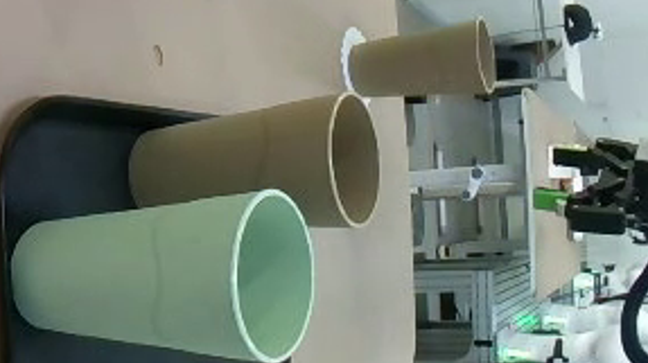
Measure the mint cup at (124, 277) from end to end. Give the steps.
True span ≈ 17.1 cm
Endpoints: (12, 277), (312, 277)
Apparent span = 312 - 12 = 300 px
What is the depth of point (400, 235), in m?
1.054
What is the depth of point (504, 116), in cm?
435.9
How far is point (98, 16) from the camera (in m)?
0.549
